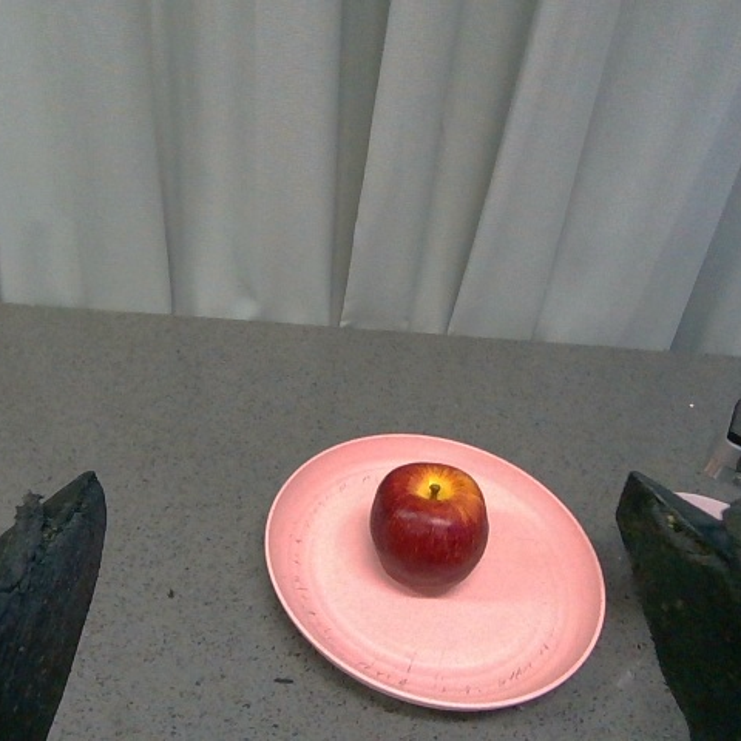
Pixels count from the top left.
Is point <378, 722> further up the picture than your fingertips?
no
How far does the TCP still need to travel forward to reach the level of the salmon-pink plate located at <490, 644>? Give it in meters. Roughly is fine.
0.17 m
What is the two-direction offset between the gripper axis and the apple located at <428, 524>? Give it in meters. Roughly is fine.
right 0.07 m; down 0.20 m
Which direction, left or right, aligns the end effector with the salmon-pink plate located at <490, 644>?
right
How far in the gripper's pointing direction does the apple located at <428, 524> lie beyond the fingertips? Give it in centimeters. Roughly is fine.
20 cm
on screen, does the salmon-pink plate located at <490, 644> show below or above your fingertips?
below
